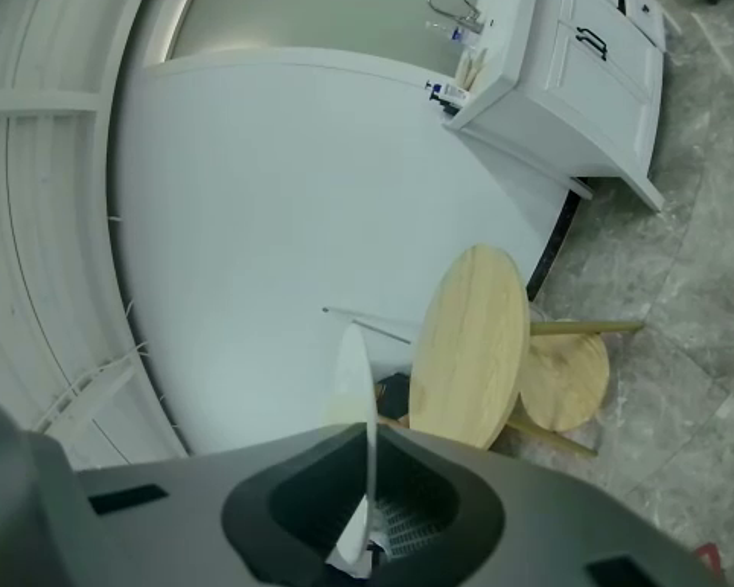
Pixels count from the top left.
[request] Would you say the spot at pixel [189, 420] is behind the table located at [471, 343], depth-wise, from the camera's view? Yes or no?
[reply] yes
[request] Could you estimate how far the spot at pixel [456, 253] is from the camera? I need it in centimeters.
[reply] 105.3cm
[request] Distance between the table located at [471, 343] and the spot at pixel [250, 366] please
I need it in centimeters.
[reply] 147.0cm
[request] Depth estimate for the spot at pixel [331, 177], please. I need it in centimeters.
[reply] 96.0cm
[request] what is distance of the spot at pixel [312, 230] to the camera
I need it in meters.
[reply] 1.058m
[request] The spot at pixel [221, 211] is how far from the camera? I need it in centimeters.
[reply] 103.7cm
